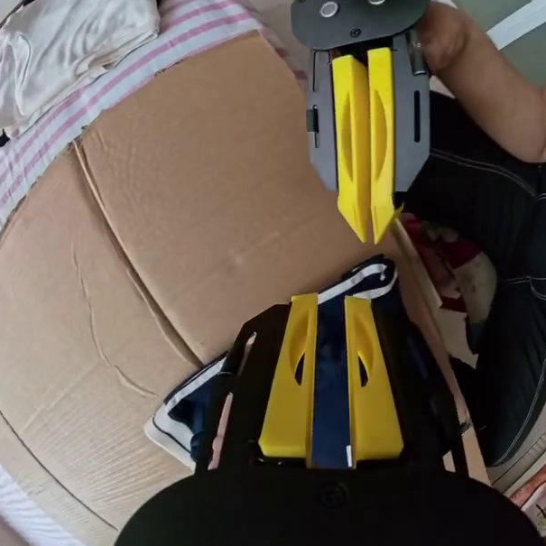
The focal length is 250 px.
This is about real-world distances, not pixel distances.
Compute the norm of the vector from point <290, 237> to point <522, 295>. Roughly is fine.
25 inches.
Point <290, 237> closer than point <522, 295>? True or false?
True.
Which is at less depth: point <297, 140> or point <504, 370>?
Point <297, 140>.
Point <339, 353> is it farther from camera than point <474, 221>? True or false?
False.
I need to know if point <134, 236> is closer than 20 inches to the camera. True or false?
True.
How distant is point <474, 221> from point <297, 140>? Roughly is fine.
16 inches.
